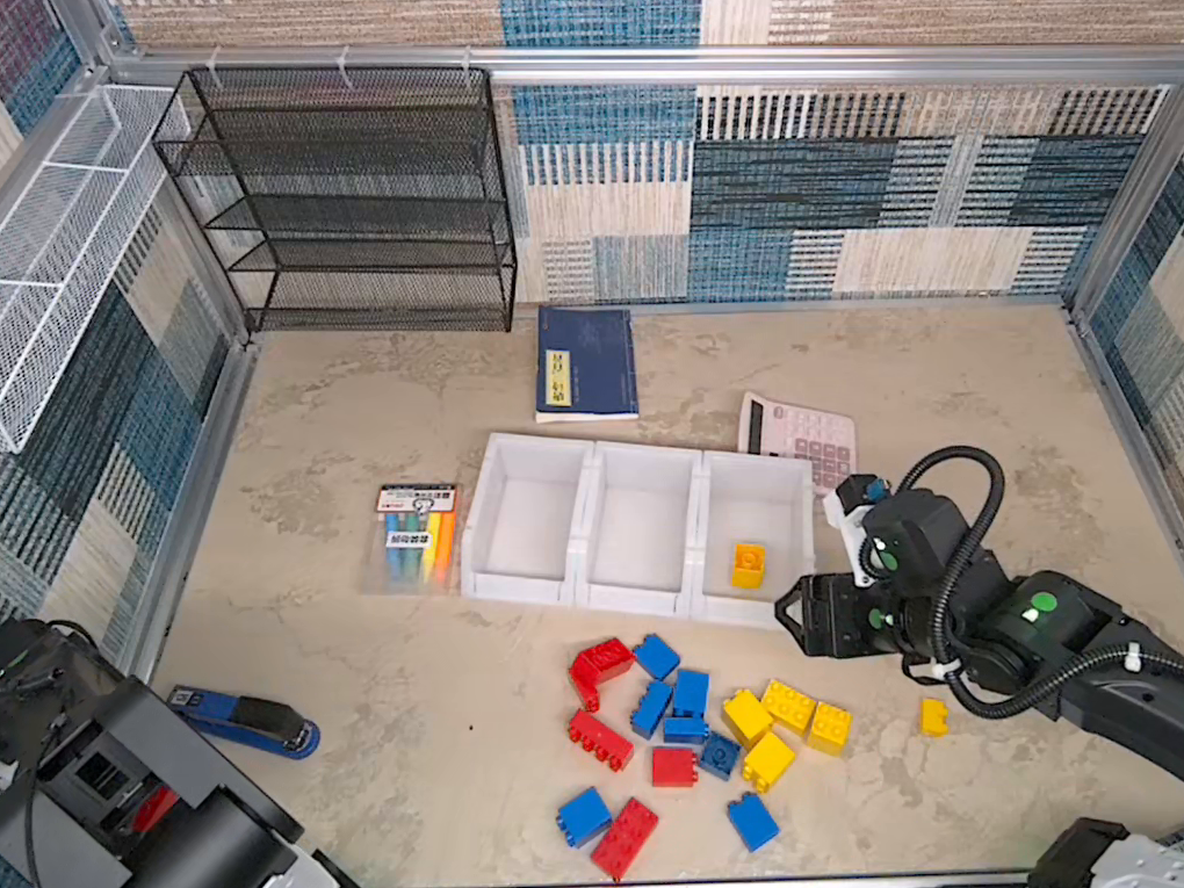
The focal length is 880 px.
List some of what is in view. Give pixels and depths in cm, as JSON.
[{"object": "yellow studded lego", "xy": [786, 704], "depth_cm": 86.4}, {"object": "yellow lego", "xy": [769, 762], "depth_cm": 82.9}, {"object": "blue lego", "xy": [755, 823], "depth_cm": 80.5}, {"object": "red long lego", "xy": [615, 852], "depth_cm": 78.4}, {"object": "dark blue book", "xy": [586, 355], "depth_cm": 116.7}, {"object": "black wire shelf rack", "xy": [332, 199], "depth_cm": 111.3}]
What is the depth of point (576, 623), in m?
0.931
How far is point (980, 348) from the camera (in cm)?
118.6
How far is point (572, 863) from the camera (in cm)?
79.6
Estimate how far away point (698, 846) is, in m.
0.804
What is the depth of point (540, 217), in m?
1.154
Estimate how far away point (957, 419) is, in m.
1.110
